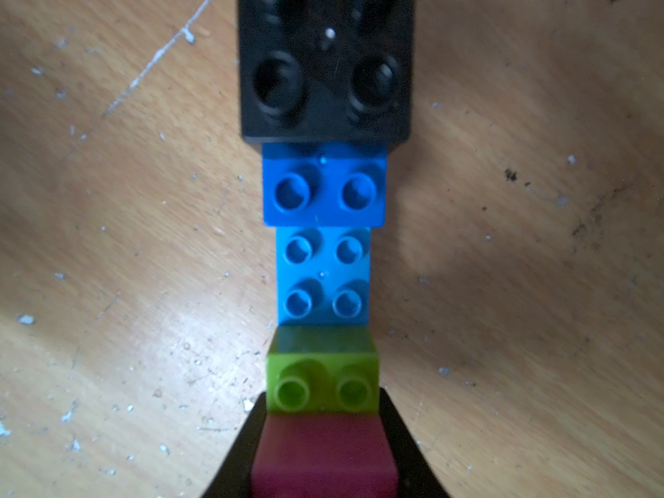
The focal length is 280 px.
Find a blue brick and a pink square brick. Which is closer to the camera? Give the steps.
Blue brick: at (323, 255), depth ≈ 8.4 cm
Pink square brick: at (348, 455), depth ≈ 5.9 cm
Comparison: 5.9 < 8.4
Closer: pink square brick
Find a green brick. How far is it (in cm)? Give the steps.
Position in the image: (323, 362)
Endpoints: (266, 369), (378, 369)
Apparent size = 378 - 266 = 112 px
Actual size ≈ 2.8 cm
Distance = focal length * actual size / apparent size = 280 * 2.8 / 112 = 7.0 cm
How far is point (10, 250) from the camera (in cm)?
11.8
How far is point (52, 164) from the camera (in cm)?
11.3
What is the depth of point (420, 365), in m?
0.117
